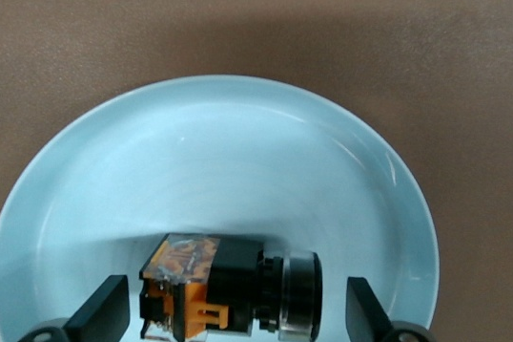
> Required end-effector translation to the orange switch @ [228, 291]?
Left by 0.1 centimetres; up by 1.6 centimetres; back by 2.8 centimetres.
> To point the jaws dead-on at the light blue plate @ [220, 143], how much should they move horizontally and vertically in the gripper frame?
Left by 0.6 centimetres; up by 6.8 centimetres.
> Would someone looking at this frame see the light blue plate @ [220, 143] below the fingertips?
No.
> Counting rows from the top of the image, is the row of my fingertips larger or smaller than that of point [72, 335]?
Smaller.
